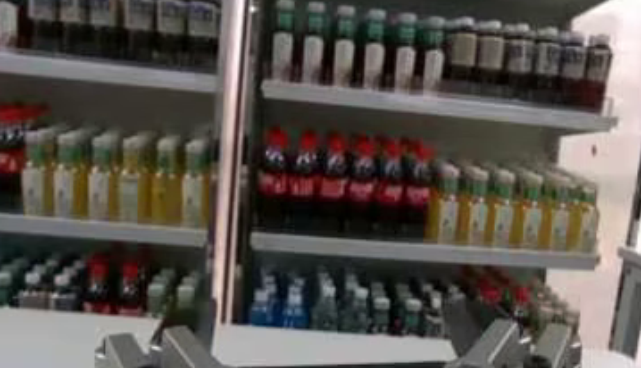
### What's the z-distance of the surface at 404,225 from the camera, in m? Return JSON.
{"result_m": 1.462}

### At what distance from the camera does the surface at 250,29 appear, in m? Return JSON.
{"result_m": 1.295}

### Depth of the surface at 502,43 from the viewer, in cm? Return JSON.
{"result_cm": 145.1}

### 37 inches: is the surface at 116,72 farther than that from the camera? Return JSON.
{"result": true}

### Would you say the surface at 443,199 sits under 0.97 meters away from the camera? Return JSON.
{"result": false}

